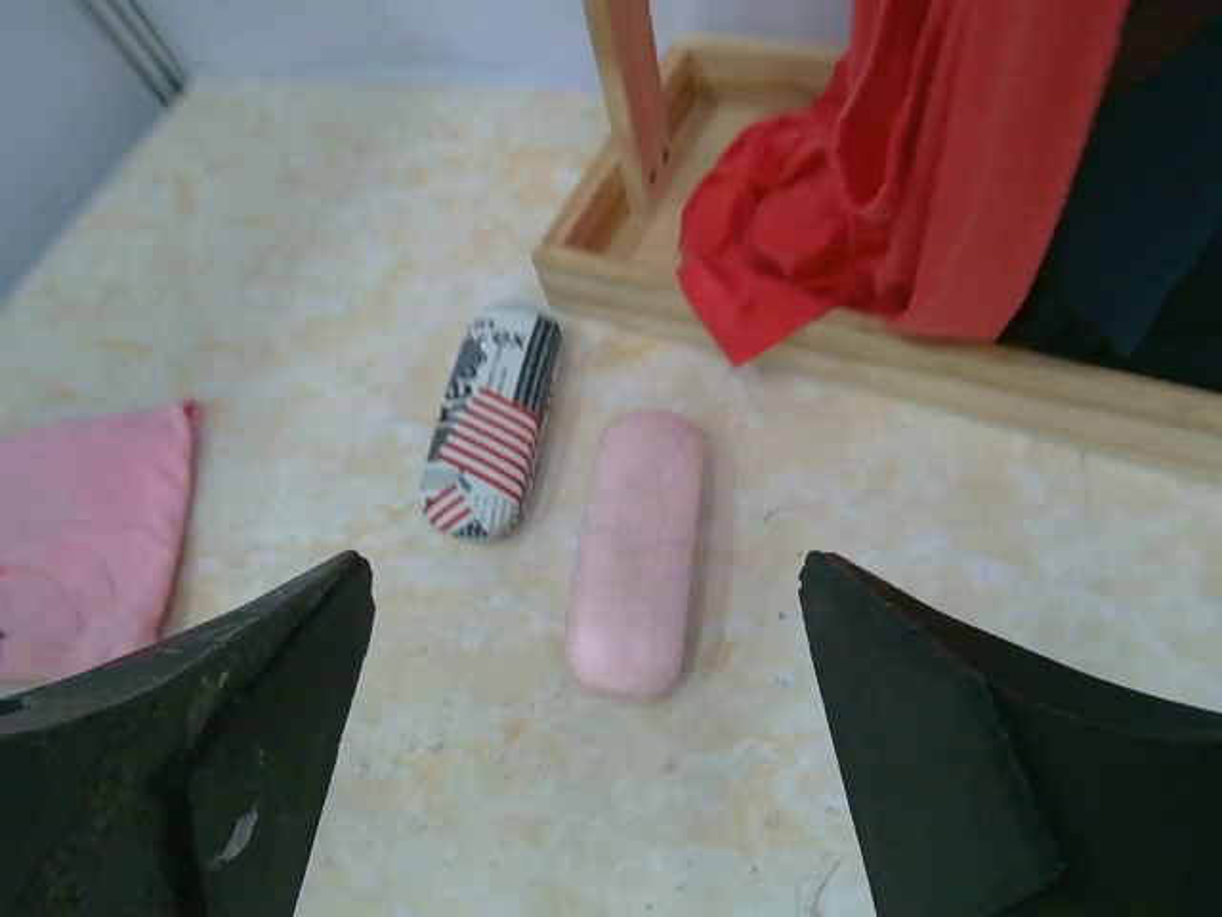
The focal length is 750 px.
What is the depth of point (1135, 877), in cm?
6.2
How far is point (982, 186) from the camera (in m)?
0.24
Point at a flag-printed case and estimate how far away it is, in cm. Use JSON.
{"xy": [478, 478], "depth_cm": 42.1}
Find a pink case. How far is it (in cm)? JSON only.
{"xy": [625, 631], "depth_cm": 36.4}
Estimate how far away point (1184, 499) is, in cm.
37.4
